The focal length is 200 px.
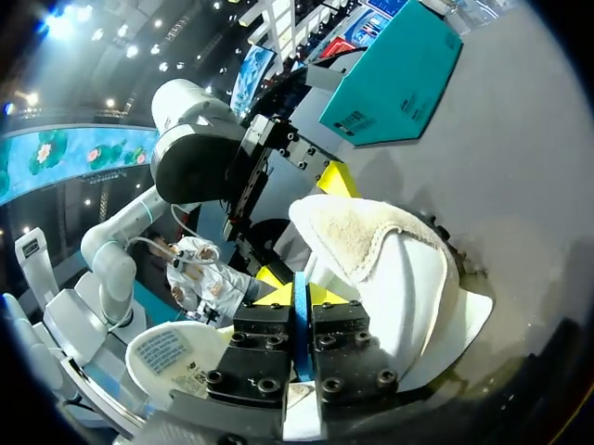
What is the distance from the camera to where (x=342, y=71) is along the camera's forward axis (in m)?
2.06

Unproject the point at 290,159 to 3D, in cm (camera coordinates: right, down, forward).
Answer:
(-0.8, -4.0, 14.3)

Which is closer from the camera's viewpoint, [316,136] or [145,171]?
[316,136]

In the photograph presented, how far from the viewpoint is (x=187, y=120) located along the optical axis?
176 millimetres

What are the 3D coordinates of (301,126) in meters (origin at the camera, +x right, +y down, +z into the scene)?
(0.001, -1.109, 2.327)

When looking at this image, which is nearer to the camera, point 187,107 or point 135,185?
point 187,107

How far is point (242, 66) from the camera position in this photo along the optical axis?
5.00 meters

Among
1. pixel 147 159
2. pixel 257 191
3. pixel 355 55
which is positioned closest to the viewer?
pixel 257 191

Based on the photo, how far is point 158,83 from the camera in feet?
11.12

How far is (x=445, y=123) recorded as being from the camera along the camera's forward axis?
0.616 feet

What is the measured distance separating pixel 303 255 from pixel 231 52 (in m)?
6.98

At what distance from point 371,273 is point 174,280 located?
1.69 m

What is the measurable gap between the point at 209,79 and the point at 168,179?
6.82 metres

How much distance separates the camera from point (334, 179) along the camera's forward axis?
0.12 meters

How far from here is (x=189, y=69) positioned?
3871 millimetres

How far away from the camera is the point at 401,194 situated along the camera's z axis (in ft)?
0.74

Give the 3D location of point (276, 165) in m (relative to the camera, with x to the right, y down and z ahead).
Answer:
(-0.315, -0.614, 2.425)

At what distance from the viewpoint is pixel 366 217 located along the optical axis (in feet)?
0.25

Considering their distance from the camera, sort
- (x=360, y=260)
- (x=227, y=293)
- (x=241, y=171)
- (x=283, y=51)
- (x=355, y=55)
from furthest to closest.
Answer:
(x=283, y=51)
(x=355, y=55)
(x=227, y=293)
(x=241, y=171)
(x=360, y=260)

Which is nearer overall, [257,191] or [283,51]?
[257,191]

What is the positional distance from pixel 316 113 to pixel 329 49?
513.0 centimetres

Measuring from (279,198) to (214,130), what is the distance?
8.066 feet

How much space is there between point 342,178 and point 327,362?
10.0 cm
